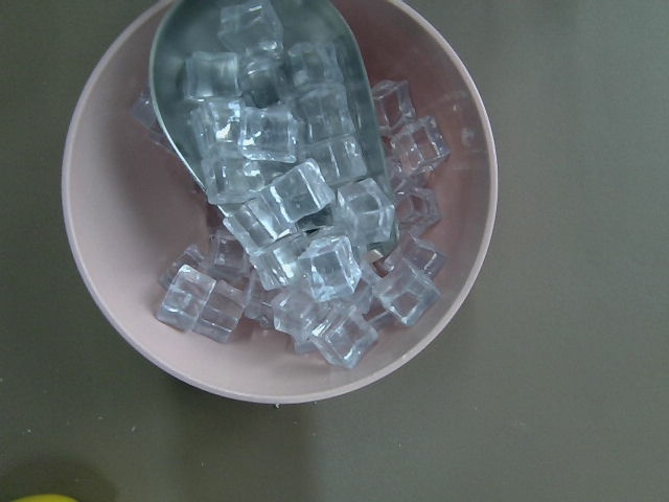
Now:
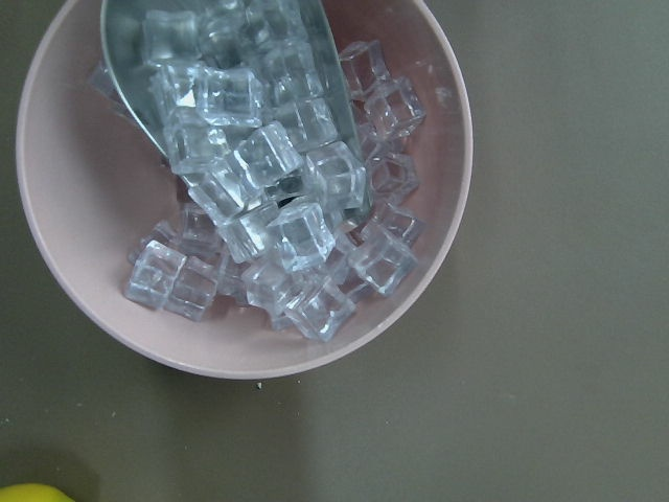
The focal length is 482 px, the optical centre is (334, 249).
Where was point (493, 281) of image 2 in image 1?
[509, 312]
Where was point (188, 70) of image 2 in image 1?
[227, 106]
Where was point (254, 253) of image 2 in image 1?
[283, 281]
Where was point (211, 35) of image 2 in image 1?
[250, 72]
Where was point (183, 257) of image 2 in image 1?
[213, 282]
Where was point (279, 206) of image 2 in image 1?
[308, 236]
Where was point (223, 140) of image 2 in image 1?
[257, 172]
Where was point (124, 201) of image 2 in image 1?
[157, 224]
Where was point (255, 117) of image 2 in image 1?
[291, 154]
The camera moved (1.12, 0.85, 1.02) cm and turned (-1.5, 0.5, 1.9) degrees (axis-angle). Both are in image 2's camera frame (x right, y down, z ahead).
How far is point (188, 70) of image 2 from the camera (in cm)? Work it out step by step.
Same point in image 1: (227, 106)
Lens distortion: small
Without the rotation = (227, 106) rotated by (1.5, -0.5, -1.9) degrees = (217, 96)
Parallax in x = 217 - 188 = 29 px
Pixels from centre = 217 - 334 = -117 px
Depth = (focal length × move right - pixels from centre × move ahead) / parallax = (482 × 1.12 - (-117) × 1.02) / 29 = (539.84 - (-119.34)) / 29 = 659.18 / 29 = 22.7 cm
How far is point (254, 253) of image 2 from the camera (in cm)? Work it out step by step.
Same point in image 1: (283, 281)
Lens distortion: small
Without the rotation = (283, 281) rotated by (1.5, -0.5, -1.9) degrees = (280, 270)
Parallax in x = 280 - 254 = 26 px
Pixels from centre = 280 - 334 = -54 px
Depth = (focal length × move right - pixels from centre × move ahead) / parallax = (482 × 1.12 - (-54) × 1.02) / 26 = (539.84 - (-55.08)) / 26 = 594.92 / 26 = 22.9 cm
